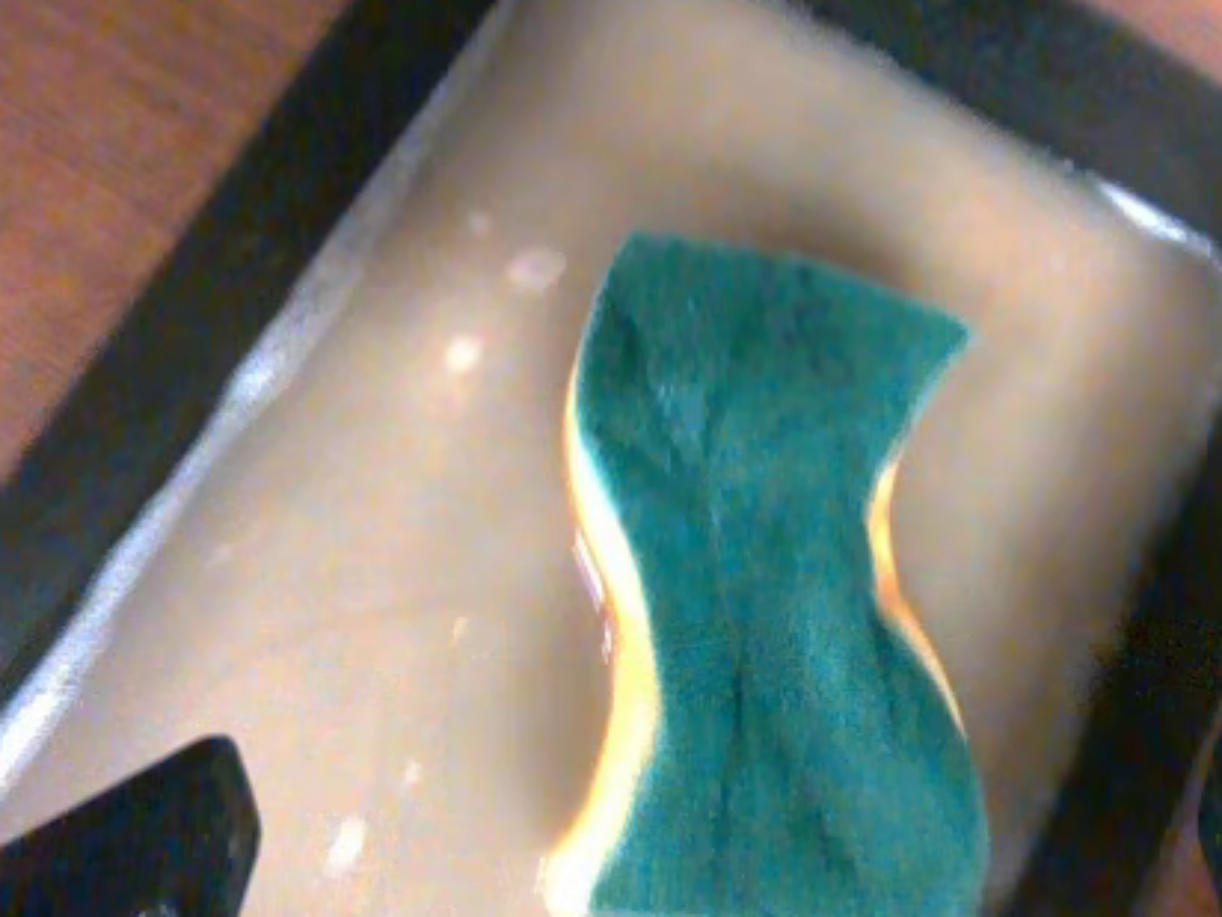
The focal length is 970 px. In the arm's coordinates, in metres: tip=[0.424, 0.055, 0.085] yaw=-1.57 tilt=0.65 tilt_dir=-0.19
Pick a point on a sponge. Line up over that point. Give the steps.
Sponge: at (781, 814)
Going straight down, the gripper lands at: (672, 721)
Gap right in the image: about 0.018 m
Gap up in the image: about -0.015 m
Image right, in the arm's axes = (cos(yaw), sin(yaw)) = (cos(-1.57), sin(-1.57)) = (0.001, -1.000)
Image up, in the arm's axes = (-sin(yaw), cos(yaw)) = (1.000, 0.001)
Move = gap right * image right + gap up * image up = 0.018 * (0.001, -1.000) + (-0.015) * (1.000, 0.001) = (-0.015, -0.018) m
Target = tip + move = (0.424, 0.055) + (-0.015, -0.018) = (0.409, 0.037) m
Distance to move = sqrt((-0.015)^2 + (-0.018)^2) = 0.023 m
Lined up before moving (within 0.02 m)? 0.023 >= 0.02, so no
